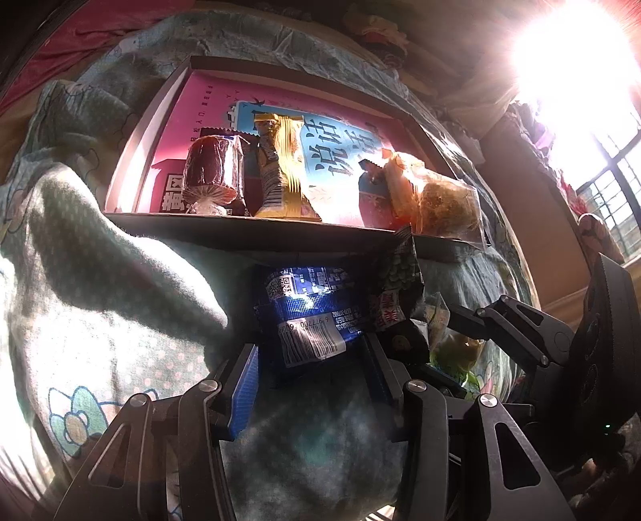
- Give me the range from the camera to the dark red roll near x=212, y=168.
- Maybe 3.7 inches.
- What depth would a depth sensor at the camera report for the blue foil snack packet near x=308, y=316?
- The depth is 4.5 inches.
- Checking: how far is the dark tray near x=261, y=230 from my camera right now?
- 4.4 inches from the camera.
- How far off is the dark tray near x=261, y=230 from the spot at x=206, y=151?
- About 1.8 inches apart.
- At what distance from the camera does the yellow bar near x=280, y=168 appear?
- 5.2 inches.
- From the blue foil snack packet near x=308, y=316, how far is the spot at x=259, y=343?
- I'd say 1.1 inches.
